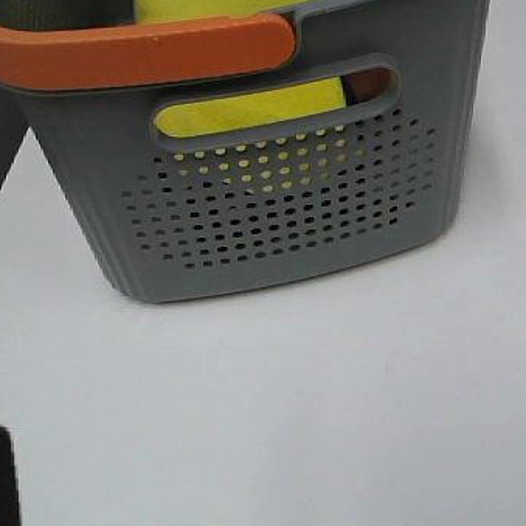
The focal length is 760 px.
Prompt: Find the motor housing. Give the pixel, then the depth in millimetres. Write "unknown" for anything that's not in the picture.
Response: unknown

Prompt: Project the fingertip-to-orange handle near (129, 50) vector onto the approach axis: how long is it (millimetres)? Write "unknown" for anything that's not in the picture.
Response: 221 millimetres

